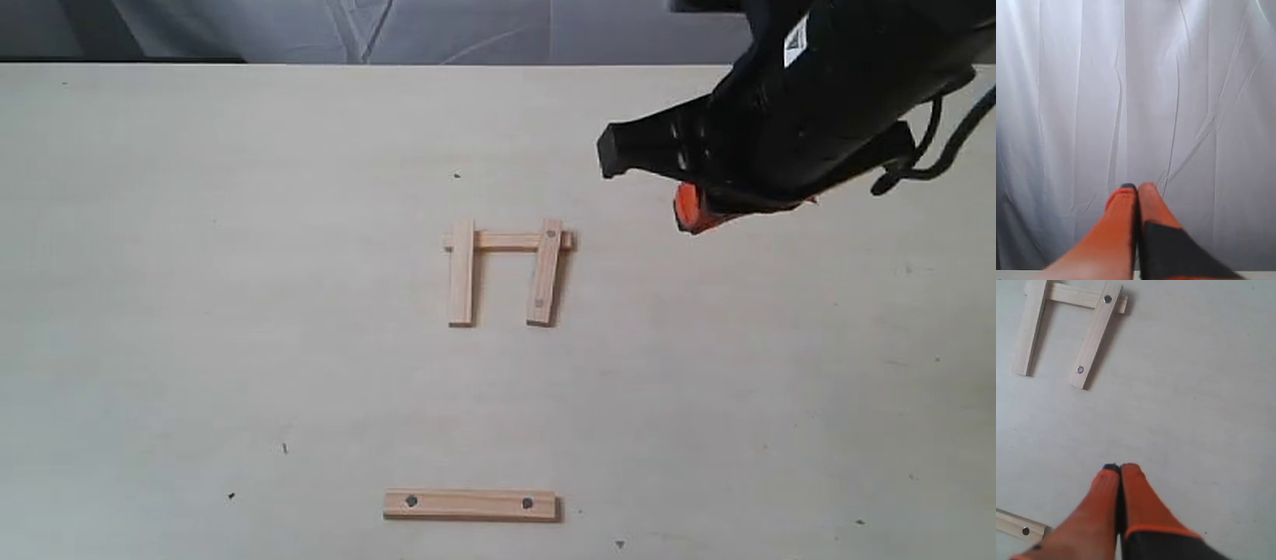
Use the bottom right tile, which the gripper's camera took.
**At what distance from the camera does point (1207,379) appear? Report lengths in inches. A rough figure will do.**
I'd estimate 11 in.

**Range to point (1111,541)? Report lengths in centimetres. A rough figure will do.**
Close to 7 cm.

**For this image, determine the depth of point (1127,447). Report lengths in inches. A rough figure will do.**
Around 11 in.

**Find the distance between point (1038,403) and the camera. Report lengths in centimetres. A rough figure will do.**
30 cm, roughly.

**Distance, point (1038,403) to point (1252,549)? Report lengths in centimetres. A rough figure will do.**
Around 24 cm, point to point.

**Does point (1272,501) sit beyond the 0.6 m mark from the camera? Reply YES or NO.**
NO

